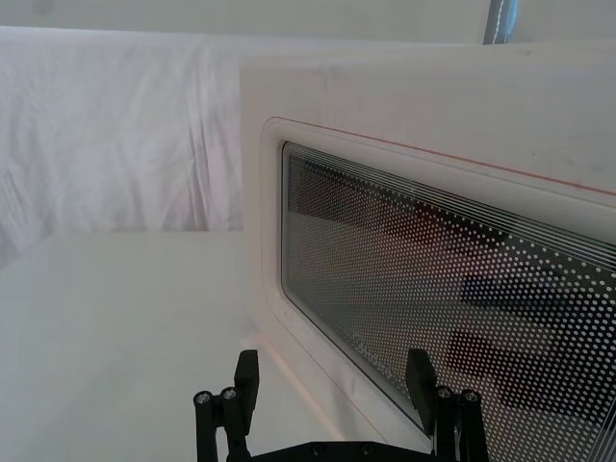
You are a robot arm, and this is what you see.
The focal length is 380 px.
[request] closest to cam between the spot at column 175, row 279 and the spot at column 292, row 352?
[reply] the spot at column 292, row 352
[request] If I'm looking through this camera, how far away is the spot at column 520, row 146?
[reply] approx. 132 mm
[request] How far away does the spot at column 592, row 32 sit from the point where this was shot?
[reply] approx. 885 mm
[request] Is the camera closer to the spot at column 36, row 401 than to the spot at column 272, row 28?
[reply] yes
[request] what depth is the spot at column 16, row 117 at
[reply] approx. 596 mm
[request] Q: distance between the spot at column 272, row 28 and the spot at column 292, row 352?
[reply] approx. 746 mm
